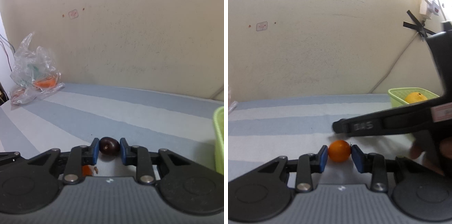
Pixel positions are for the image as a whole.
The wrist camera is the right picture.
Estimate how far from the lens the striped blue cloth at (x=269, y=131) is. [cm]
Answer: 20.5 cm from the camera.
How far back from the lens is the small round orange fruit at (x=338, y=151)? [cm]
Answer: It's 13.9 cm away.
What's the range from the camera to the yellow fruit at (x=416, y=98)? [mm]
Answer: Depth: 229 mm.
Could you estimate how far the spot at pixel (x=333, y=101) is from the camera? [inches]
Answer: The camera is 13.0 in from the spot at pixel (x=333, y=101).
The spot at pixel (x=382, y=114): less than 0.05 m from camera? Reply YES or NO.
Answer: NO
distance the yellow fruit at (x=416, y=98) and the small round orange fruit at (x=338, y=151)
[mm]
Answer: I'd say 194 mm.
